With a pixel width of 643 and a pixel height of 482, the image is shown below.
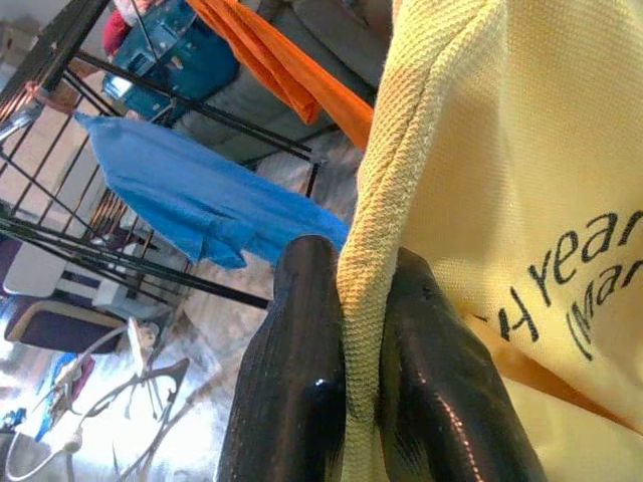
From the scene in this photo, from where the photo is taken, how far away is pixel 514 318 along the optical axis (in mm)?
123

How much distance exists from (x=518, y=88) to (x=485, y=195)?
2.6 cm

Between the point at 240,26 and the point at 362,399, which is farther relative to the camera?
the point at 240,26

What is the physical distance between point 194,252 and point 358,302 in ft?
1.963

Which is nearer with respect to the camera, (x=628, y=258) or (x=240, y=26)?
(x=628, y=258)

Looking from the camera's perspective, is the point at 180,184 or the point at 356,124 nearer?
the point at 180,184

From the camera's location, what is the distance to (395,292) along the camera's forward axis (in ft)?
0.225

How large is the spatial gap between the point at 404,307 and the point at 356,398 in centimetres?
1.7

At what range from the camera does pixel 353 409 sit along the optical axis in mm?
67

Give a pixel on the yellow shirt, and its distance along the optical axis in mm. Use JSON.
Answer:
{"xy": [522, 230], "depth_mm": 116}

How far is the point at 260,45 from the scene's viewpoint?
854 millimetres

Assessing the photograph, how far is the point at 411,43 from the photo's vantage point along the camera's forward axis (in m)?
0.064

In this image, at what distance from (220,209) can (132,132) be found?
9.49 inches

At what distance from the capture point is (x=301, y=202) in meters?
0.906

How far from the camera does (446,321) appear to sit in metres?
0.062

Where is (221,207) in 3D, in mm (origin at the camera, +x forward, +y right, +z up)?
(716, -181, 59)

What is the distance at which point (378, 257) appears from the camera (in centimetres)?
6.5

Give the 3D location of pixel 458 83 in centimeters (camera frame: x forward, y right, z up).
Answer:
(7.1, 2.4, 2.8)
